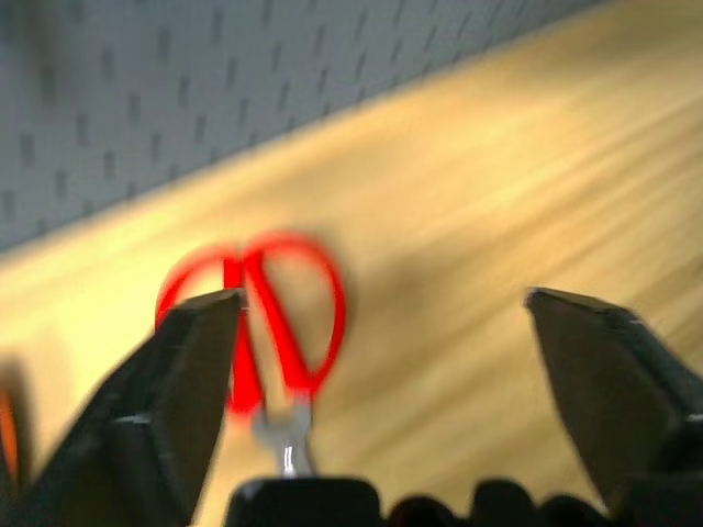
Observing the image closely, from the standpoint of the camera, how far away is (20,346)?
21.1 cm

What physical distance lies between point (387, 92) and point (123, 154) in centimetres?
15.5

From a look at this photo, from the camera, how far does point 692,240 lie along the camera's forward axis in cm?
22.5

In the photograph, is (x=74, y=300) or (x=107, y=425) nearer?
(x=107, y=425)

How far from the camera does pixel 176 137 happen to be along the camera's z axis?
0.740ft

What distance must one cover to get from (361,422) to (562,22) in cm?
30.2

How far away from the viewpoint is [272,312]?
0.208 metres

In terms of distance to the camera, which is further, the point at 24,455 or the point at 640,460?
the point at 24,455

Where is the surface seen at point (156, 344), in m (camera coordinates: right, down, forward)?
(-0.034, 0.014, 0.074)

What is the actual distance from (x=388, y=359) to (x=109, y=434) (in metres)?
0.150

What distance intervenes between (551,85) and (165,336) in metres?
0.287

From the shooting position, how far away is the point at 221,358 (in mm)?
89

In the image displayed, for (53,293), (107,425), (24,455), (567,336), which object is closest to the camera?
(107,425)

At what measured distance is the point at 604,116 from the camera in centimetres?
26.4

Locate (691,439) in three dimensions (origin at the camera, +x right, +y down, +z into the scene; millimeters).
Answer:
(48, 25, 60)

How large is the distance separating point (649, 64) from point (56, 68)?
343 millimetres

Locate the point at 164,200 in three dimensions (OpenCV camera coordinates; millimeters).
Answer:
(-106, -37, 244)

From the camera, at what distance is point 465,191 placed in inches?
9.41

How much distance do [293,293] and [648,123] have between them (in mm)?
238

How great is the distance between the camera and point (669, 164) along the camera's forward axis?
9.73 inches

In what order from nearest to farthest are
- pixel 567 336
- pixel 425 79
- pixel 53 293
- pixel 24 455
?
pixel 567 336 → pixel 24 455 → pixel 53 293 → pixel 425 79

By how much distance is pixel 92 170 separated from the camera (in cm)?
21.9

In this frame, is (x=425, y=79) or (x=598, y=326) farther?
(x=425, y=79)
